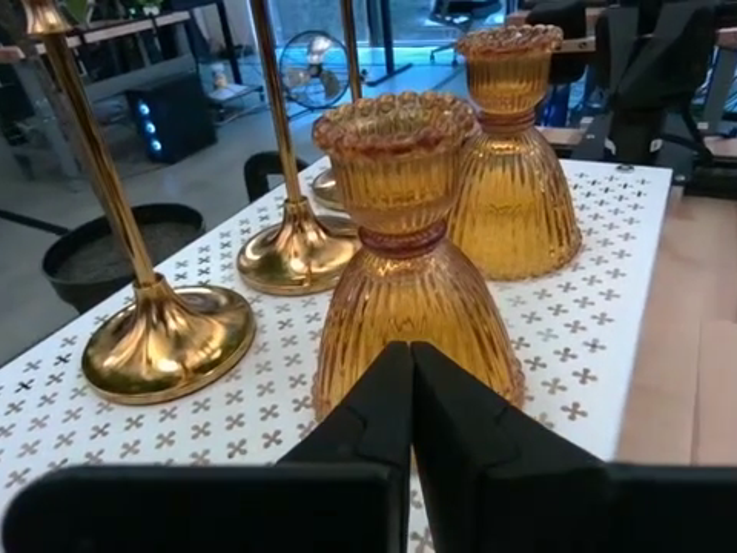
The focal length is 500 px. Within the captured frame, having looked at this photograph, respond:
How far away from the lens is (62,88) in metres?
0.150

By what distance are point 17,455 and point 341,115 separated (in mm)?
156

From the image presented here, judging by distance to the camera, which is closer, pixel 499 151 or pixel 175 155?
pixel 499 151

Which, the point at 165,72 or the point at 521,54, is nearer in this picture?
the point at 521,54

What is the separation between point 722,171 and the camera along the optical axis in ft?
1.875

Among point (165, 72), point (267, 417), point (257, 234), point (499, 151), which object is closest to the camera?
point (267, 417)

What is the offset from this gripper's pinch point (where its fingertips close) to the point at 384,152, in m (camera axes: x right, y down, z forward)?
(-0.006, -0.050, 0.010)

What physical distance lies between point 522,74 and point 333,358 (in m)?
0.133

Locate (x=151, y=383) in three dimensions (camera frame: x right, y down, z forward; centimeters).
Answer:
(-8.0, 4.0, 18.2)

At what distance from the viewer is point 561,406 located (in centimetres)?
16.3

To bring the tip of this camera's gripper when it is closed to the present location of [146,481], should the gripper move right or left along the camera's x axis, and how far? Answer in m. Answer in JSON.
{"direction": "left", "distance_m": 0.025}

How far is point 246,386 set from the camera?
187mm

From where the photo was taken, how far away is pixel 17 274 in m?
2.383

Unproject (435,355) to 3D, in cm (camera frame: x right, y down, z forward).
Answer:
(1.3, 1.6, 9.8)

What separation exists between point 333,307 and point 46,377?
0.128 meters

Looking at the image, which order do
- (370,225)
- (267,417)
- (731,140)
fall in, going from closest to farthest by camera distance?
(370,225)
(267,417)
(731,140)

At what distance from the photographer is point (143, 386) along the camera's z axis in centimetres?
18.1

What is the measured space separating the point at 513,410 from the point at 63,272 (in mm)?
408

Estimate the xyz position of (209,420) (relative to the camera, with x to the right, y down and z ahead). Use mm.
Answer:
(-56, 51, 174)

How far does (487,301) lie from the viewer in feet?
0.515

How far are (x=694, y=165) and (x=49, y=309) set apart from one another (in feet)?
7.592

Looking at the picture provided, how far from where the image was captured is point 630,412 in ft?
1.100

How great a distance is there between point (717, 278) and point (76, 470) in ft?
1.761

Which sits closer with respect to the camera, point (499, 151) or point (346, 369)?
point (346, 369)

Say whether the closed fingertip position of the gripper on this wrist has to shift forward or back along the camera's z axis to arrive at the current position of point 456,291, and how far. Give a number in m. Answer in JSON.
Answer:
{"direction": "forward", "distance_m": 0.040}

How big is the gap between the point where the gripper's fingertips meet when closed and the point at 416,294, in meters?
0.040

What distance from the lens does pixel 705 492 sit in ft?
0.115
